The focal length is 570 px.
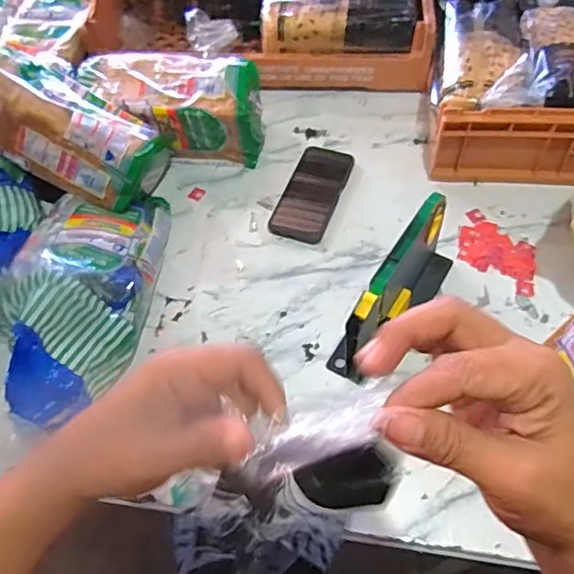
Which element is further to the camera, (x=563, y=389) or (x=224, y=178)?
(x=224, y=178)

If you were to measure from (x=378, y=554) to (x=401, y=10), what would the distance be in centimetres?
96.6

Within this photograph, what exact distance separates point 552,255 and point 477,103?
226 millimetres

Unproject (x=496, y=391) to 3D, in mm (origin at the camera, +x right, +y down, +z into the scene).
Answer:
(83, 41, 221)

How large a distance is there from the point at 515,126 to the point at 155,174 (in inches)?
20.35

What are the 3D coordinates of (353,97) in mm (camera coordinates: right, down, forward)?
(114, -320, 950)

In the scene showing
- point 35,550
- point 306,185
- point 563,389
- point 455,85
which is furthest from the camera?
point 306,185

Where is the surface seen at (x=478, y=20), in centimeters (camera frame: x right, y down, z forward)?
(27.6, -38.4, 80.5)

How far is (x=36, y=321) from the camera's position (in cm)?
59.1

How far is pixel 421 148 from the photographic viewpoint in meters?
0.867

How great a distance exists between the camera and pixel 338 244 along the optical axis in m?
0.781

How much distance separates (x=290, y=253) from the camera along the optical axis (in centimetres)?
78.1

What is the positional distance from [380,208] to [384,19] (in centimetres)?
30.6

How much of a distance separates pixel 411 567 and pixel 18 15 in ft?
3.922

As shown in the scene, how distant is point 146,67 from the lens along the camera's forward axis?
2.793 ft

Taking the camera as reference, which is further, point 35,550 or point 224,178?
point 224,178

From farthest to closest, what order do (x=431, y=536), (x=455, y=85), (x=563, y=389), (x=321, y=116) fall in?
(x=321, y=116) → (x=455, y=85) → (x=431, y=536) → (x=563, y=389)

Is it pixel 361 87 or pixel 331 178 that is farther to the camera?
pixel 361 87

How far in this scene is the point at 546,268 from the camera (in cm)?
74.4

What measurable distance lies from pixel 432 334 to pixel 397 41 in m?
0.761

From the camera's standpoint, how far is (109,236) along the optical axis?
0.706 m

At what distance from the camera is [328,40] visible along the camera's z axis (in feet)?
2.915

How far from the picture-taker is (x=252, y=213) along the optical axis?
82.8cm
